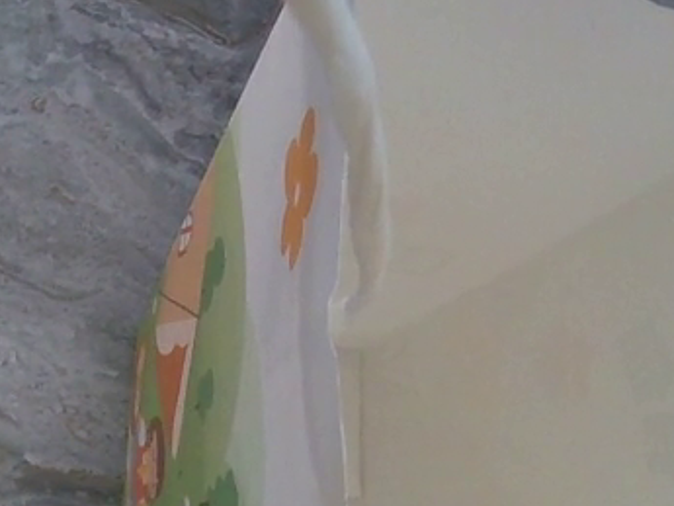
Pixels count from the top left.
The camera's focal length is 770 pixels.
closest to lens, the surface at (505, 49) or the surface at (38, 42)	surface at (505, 49)
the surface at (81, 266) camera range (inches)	14
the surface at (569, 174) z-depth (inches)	8
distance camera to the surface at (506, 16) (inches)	6
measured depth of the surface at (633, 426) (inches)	8
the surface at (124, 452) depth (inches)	13
